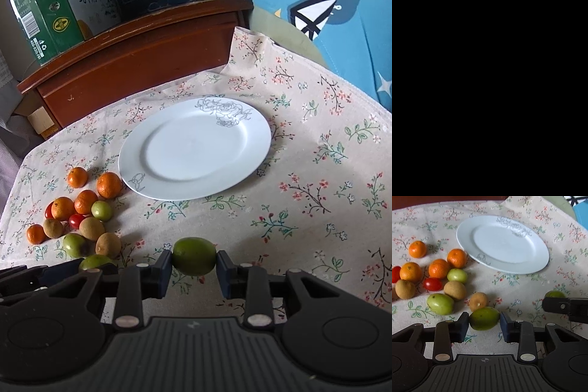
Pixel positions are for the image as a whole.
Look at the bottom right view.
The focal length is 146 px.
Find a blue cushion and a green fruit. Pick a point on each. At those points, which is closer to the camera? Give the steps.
Blue cushion: at (582, 196), depth ≈ 25.6 cm
Green fruit: at (484, 317), depth ≈ 14.1 cm
Compare the depths: 14.1 < 25.6
Closer to the camera: green fruit
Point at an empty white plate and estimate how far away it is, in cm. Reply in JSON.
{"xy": [502, 244], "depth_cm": 30.2}
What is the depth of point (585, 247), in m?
0.29
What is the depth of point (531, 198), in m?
0.40
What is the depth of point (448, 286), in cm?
18.7
